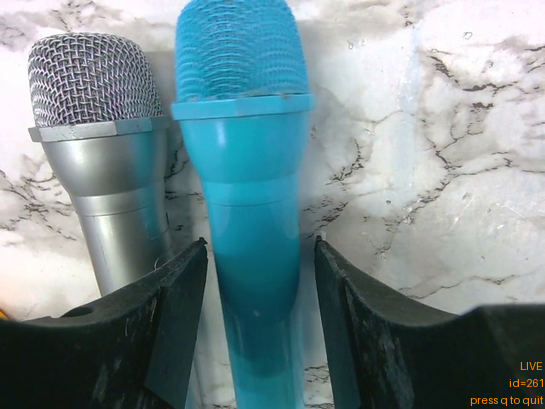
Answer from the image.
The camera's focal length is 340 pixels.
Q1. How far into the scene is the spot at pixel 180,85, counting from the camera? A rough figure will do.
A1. 105 millimeters

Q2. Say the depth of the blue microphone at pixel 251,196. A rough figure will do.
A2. 112 millimeters

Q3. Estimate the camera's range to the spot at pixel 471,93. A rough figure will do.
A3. 124 millimeters

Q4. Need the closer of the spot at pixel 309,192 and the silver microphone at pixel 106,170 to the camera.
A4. the silver microphone at pixel 106,170

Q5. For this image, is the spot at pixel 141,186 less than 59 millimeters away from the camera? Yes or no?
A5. no

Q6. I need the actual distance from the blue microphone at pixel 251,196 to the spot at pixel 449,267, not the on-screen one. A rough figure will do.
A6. 92 millimeters

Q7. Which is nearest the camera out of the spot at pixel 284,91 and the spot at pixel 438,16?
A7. the spot at pixel 284,91

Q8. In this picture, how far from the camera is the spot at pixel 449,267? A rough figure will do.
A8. 142 millimeters

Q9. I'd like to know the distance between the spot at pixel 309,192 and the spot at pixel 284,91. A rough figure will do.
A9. 57 millimeters

